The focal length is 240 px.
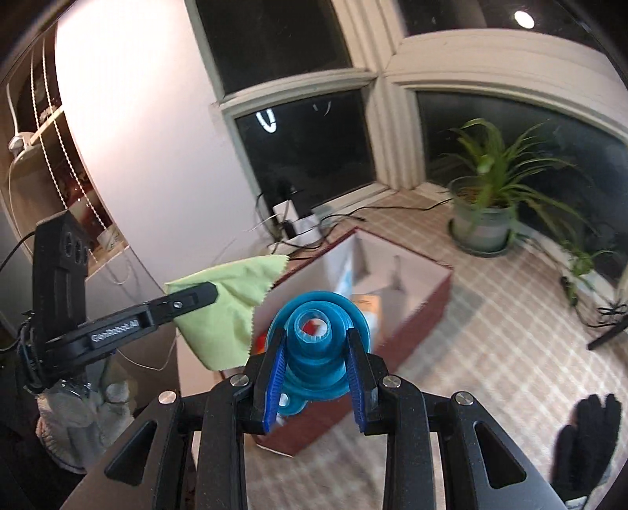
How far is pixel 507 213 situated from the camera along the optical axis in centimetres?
32.0

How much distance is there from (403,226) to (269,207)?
32.9 cm

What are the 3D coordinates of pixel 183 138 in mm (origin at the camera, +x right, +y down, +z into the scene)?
(-257, -263, 371)

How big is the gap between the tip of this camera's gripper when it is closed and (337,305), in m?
0.02

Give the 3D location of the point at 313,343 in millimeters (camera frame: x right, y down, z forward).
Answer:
(-1, 32, 106)

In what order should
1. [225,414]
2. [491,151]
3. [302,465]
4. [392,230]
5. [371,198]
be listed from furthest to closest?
[371,198] > [392,230] > [491,151] > [302,465] > [225,414]

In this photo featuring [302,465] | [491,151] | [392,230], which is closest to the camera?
[302,465]

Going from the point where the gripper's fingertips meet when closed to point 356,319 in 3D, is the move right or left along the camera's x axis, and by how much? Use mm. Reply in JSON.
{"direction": "right", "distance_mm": 21}

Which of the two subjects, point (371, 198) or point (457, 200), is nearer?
point (457, 200)

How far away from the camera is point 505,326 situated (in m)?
0.28

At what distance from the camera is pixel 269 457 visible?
24.5 cm

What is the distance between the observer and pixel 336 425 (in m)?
0.26

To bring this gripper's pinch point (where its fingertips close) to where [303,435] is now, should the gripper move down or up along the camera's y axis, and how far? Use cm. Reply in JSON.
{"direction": "down", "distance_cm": 14.1}

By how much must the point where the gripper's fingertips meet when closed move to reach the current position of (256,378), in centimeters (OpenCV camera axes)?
(-2.3, 0.3, -4.8)

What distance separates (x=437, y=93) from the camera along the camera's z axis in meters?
0.42

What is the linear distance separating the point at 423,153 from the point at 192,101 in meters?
0.61

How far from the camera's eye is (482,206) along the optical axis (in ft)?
0.94

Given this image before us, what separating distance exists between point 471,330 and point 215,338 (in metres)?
0.35

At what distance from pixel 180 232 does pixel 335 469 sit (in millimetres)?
515

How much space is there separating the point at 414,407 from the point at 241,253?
1.796 ft

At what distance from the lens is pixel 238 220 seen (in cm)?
51.8

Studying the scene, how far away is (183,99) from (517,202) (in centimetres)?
65.3

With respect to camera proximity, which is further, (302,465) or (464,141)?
(464,141)

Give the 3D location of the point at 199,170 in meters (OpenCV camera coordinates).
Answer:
(-0.233, -0.207, 0.422)

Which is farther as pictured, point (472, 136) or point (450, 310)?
point (472, 136)

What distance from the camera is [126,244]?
42.6 cm

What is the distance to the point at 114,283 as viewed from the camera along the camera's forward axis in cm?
43.5
